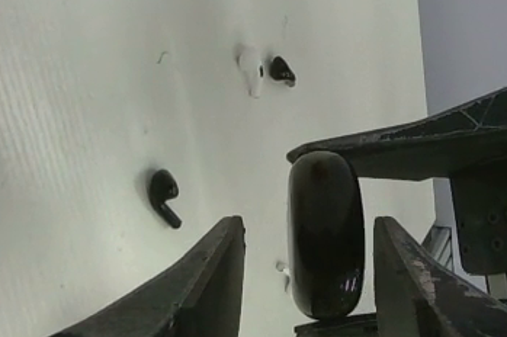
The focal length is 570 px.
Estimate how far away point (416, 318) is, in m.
0.086
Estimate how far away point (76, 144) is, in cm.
23.6
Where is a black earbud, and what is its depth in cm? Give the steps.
Pixel: (163, 188)
Opposite edges: (161, 170), (165, 221)
Size in the image = sqrt((165 - 161)**2 + (221 - 170)**2) = 51 px
Physical size ~ 2.6 cm
Distance from the camera = focal length * physical size / size in the image = 570 * 2.6 / 51 = 29.1 cm
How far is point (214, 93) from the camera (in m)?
0.325
